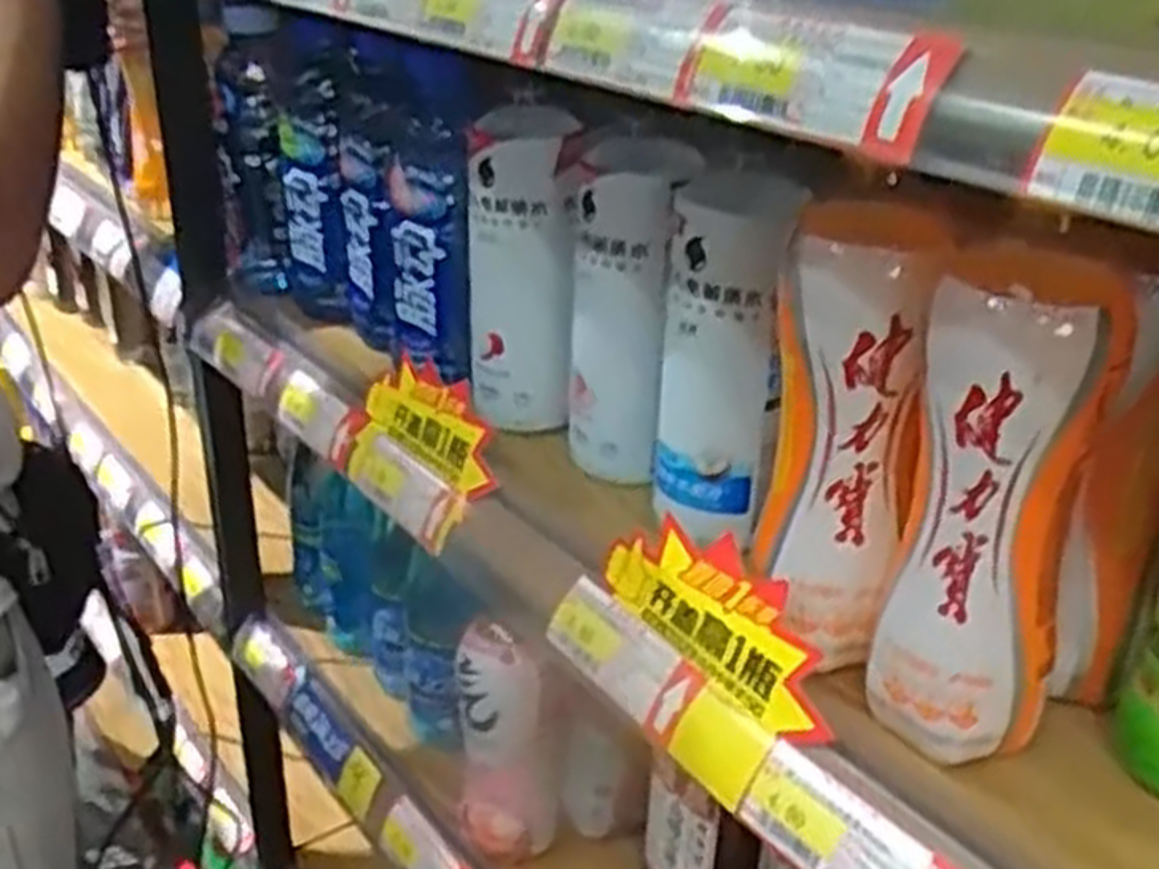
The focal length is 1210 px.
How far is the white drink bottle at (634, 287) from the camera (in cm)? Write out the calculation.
Opposite edges: (648, 135), (587, 475)
Actual span ≈ 18.5 cm
Span in pixels = √((648 - 587)² + (475 - 135)²) = 345 px
Distance = focal length × actual span / span in pixels = 1210 × 18.5 / 345 = 64.9 cm
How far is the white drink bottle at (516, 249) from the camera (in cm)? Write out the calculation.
Opposite edges: (527, 103), (510, 431)
Actual span ≈ 18.9 cm
Span in pixels = √((527 - 510)² + (431 - 103)²) = 328 px
Distance = focal length × actual span / span in pixels = 1210 × 18.9 / 328 = 69.7 cm
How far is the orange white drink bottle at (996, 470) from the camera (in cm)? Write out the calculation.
Opposite edges: (1073, 254), (923, 755)
Actual span ≈ 19.4 cm
Span in pixels = √((1073 - 923)² + (755 - 254)²) = 523 px
Distance = focal length × actual span / span in pixels = 1210 × 19.4 / 523 = 44.9 cm
